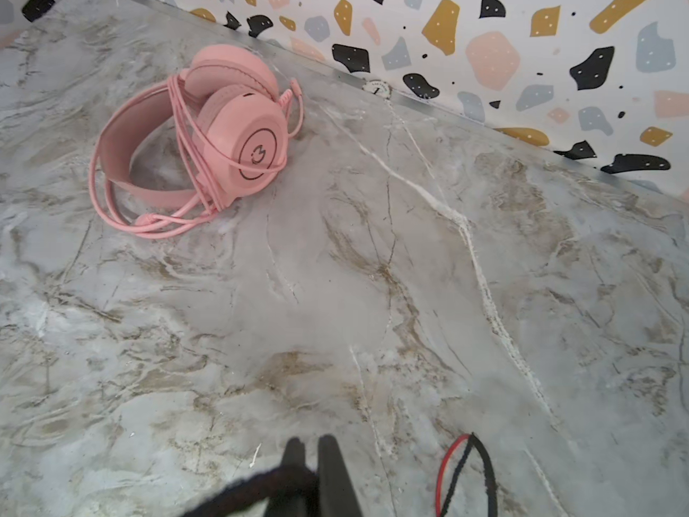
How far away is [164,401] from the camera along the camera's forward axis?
1.016 feet

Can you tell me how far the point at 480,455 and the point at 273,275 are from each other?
232 mm

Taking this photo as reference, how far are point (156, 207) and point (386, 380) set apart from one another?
0.300m

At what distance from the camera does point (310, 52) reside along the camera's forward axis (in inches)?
19.75

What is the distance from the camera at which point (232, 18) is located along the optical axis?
519 millimetres

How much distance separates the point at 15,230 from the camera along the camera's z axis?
1.216 ft

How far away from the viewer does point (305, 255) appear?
0.369m

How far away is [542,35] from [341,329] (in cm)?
33.0

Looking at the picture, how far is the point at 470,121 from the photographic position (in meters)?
0.457

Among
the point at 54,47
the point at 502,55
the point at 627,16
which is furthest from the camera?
the point at 54,47

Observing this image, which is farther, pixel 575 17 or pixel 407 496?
pixel 575 17

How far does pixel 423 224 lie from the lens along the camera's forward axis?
0.387 m

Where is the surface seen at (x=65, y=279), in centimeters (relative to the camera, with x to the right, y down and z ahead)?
(-29.4, 2.1, 35.1)

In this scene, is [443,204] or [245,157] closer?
[245,157]

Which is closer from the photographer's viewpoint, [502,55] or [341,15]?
[502,55]

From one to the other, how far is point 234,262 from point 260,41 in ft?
1.118

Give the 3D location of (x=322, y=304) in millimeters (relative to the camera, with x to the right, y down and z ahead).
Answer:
(-23, 42, 350)

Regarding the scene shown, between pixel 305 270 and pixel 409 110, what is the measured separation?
0.235 metres

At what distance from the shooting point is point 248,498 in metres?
0.070

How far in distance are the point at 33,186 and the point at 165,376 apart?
0.942 ft

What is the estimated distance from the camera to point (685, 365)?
0.339 meters

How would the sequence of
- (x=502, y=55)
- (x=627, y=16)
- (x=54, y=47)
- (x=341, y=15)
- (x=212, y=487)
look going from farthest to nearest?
(x=54, y=47) → (x=341, y=15) → (x=502, y=55) → (x=627, y=16) → (x=212, y=487)

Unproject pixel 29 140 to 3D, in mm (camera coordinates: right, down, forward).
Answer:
(-406, -143, 421)
